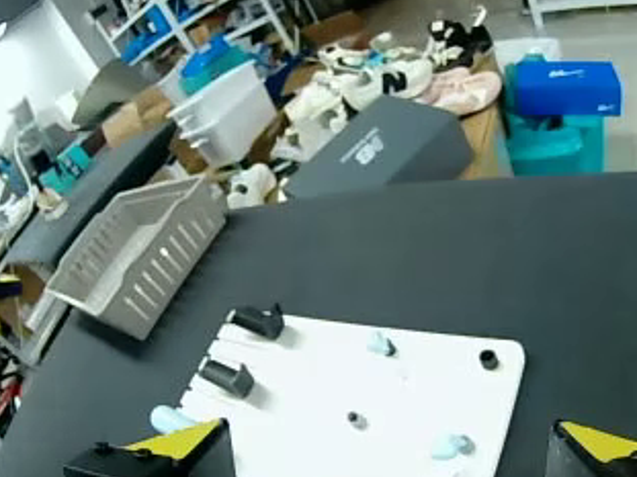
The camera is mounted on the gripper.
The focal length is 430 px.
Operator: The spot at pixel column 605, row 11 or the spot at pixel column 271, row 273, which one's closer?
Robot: Between the spot at pixel column 271, row 273 and the spot at pixel column 605, row 11, the one closer to the camera is the spot at pixel column 271, row 273.
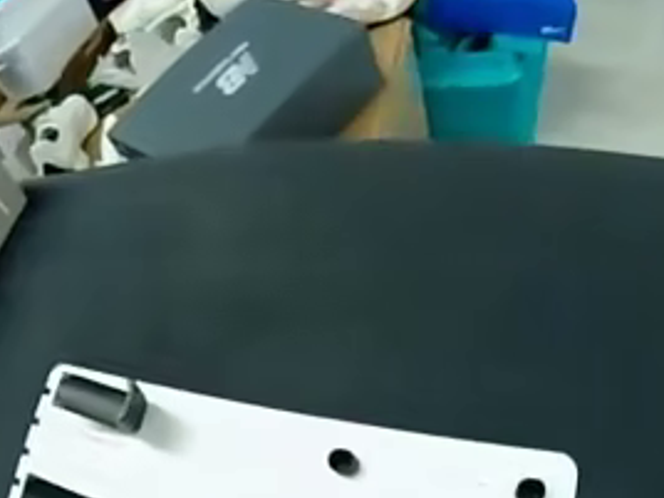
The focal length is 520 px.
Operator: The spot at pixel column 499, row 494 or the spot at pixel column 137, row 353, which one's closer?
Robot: Between the spot at pixel column 137, row 353 and the spot at pixel column 499, row 494, the one closer to the camera is the spot at pixel column 499, row 494.
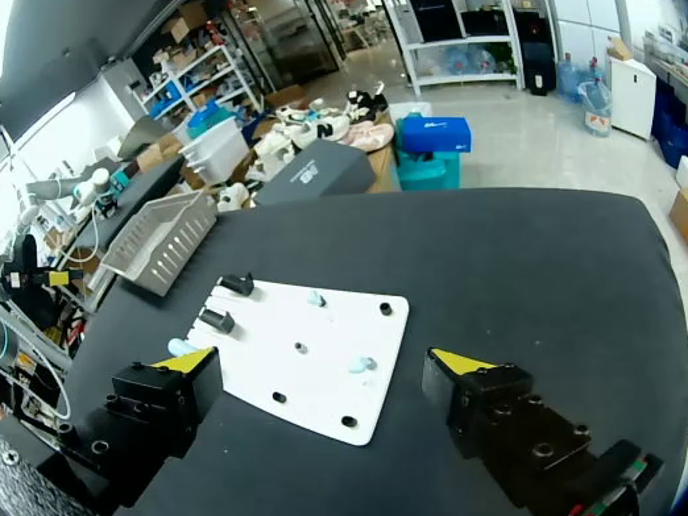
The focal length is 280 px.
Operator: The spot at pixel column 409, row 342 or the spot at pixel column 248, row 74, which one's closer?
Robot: Between the spot at pixel column 248, row 74 and the spot at pixel column 409, row 342, the one closer to the camera is the spot at pixel column 409, row 342.
